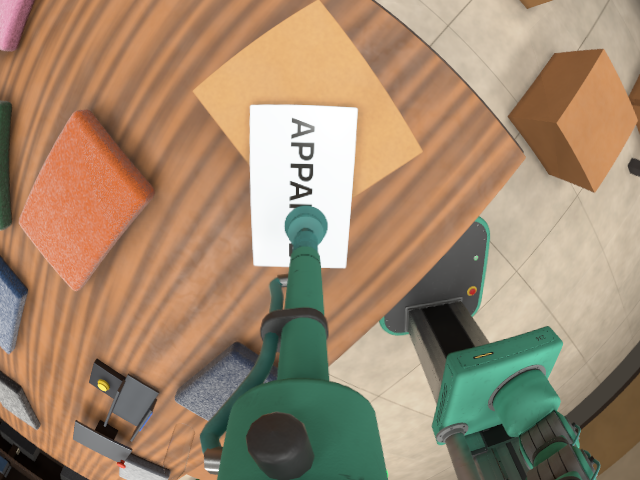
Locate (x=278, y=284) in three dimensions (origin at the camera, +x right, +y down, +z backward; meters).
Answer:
(-0.021, 0.023, -0.154)

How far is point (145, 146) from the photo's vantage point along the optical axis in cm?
44.9

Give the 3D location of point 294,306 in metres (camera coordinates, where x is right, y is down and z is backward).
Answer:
(-0.011, 0.027, -0.125)

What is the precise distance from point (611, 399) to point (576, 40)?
4.467 m

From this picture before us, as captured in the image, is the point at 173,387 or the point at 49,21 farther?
the point at 173,387

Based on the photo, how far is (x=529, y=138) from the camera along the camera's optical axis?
1165 mm

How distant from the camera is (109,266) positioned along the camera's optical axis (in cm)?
53.7

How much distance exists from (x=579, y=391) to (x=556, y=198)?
2556 millimetres

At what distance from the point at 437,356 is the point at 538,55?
1467mm

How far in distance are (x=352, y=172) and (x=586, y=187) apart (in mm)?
1349

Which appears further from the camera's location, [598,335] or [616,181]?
[598,335]

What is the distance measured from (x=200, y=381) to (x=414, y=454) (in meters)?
2.653

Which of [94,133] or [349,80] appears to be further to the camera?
[94,133]

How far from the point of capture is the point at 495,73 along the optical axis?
43.29 inches

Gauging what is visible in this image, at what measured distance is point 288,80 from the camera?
309 mm

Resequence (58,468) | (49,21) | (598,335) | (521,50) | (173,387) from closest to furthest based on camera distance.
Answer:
(49,21) < (173,387) < (521,50) < (598,335) < (58,468)

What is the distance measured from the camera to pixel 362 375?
177.4 cm

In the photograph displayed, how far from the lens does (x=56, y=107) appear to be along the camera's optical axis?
40.0cm

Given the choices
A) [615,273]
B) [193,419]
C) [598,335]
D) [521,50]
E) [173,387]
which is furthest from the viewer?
[598,335]

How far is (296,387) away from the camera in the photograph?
70mm

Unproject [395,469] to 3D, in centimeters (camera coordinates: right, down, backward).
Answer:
(75.5, 229.5, -242.0)

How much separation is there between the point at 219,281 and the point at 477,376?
56.7cm

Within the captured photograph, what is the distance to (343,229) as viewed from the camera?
0.375 meters
